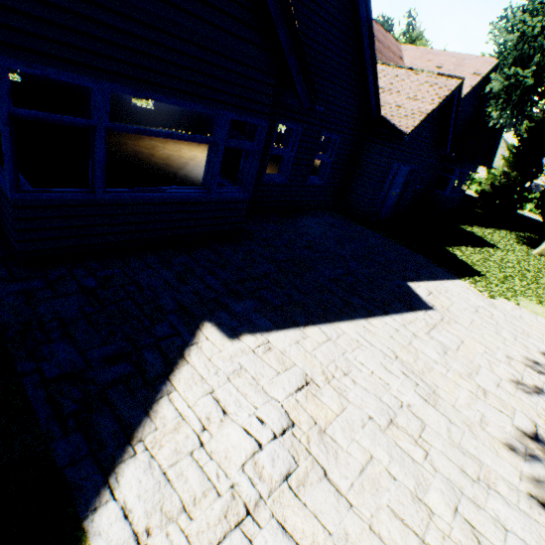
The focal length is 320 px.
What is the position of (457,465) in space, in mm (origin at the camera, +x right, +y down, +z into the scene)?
(2109, 2188, 3560)

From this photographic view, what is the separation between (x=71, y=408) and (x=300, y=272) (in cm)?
457

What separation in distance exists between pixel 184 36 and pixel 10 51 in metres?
2.11

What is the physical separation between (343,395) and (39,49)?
17.7 ft

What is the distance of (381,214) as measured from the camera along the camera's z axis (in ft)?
42.4

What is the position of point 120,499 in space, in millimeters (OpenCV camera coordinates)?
(-1166, 1754, 2558)

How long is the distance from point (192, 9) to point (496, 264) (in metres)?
12.2

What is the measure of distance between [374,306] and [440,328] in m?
1.37

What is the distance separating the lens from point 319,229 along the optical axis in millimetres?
9507

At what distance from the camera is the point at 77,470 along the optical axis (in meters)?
2.66

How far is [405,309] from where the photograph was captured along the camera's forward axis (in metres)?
6.52

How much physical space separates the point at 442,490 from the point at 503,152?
5494 centimetres

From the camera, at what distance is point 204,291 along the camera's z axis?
17.2 feet

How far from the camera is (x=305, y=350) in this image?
15.1ft

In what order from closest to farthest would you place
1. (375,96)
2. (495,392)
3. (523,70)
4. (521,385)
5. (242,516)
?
(242,516), (495,392), (521,385), (375,96), (523,70)

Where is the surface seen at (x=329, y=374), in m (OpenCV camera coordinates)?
(0.78, 1.38, 4.30)

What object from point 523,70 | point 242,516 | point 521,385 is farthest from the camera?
point 523,70

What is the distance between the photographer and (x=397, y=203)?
13833 millimetres

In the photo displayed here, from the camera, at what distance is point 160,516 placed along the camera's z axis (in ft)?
8.28

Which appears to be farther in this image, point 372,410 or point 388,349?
point 388,349

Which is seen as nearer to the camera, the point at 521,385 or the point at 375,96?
the point at 521,385

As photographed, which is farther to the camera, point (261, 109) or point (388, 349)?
point (261, 109)

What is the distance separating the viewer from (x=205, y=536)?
2480 mm
